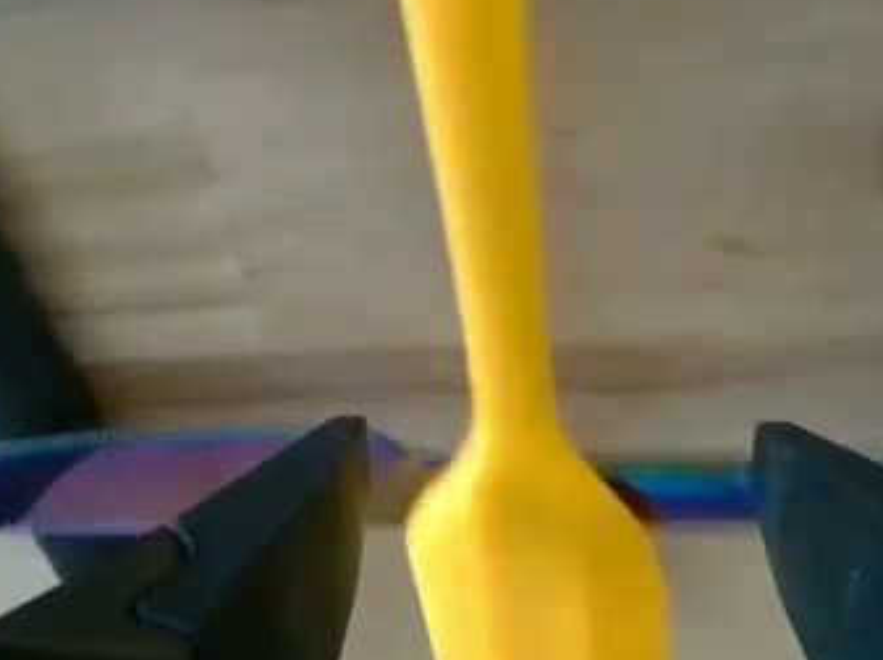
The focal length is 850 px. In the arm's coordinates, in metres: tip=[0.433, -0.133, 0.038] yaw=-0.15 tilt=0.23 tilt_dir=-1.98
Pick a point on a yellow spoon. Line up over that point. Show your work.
Yellow spoon: pixel (538, 580)
Where the gripper would land: (555, 443)
Gap right in the image ≈ -0.002 m
Gap up in the image ≈ -0.023 m
Image right, in the arm's axes = (cos(yaw), sin(yaw)) = (cos(-0.15), sin(-0.15)) = (0.989, -0.149)
Image up, in the arm's axes = (-sin(yaw), cos(yaw)) = (0.149, 0.989)
Move = gap right × image right + gap up × image up = -0.002 × (0.989, -0.149) + (-0.023) × (0.149, 0.989) = (-0.005, -0.022) m
Goal = tip + move = (0.433, -0.133) + (-0.005, -0.022) = (0.428, -0.155) m
Distance to move = √((-0.005)² + (-0.022)²) = 0.023 m
Lined up already (within 0.02 m)? 0.023 ≥ 0.02, so no
